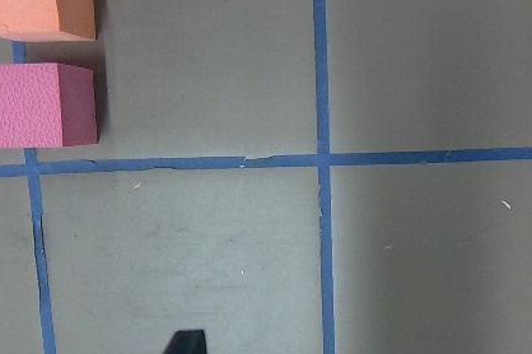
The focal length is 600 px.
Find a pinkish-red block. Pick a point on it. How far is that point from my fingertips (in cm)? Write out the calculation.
Where the fingertips would meet: at (385, 340), depth: about 15.9 cm
Pinkish-red block: at (33, 105), depth: about 42.1 cm
Ahead = object depth - fingertip depth = 42.1 - 15.9 = 26.2 cm
Right of the fingertips: about -23.0 cm
Down from the fingertips: about -10.3 cm
Total distance = sqrt(ahead^2 + right^2 + down^2) = sqrt(26.2^2 + (-23.0)^2 + (-10.3)^2) = 36.4 cm
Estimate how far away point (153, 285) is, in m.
0.500
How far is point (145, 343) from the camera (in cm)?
50.8
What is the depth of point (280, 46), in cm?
46.9
